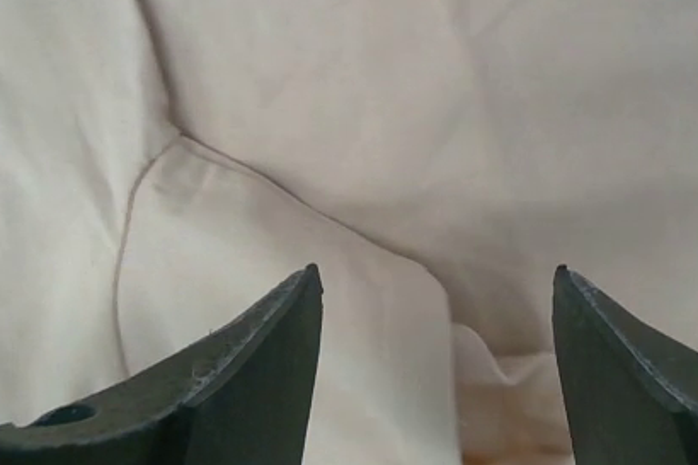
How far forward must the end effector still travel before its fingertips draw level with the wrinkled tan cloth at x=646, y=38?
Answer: 10.2 centimetres
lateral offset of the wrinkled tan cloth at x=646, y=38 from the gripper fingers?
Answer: Right 6.9 centimetres
